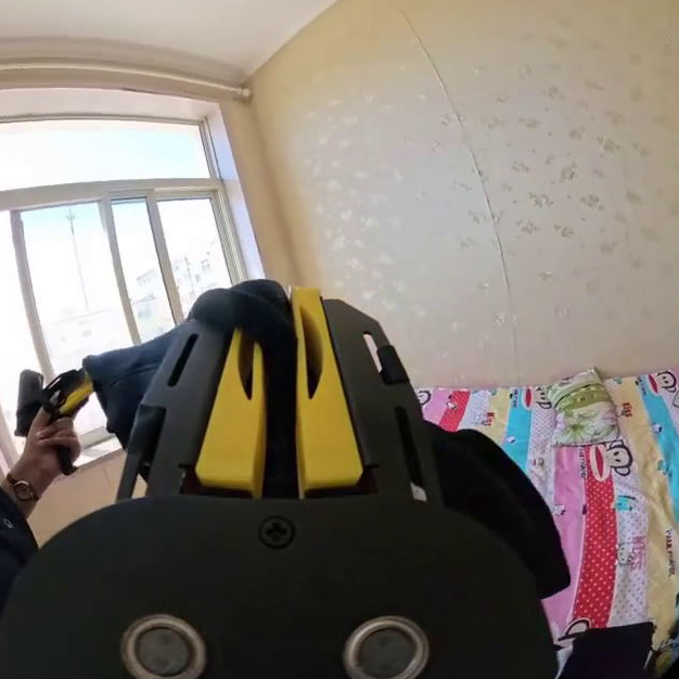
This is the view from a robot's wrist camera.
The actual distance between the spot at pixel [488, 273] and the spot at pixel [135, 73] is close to 232cm.
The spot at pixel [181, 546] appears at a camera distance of 4cm.
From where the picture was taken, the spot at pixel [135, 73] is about 107cm away.
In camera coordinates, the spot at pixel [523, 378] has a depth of 149cm.
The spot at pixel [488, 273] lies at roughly 143cm from the camera.
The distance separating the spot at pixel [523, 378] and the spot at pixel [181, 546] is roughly 176cm.
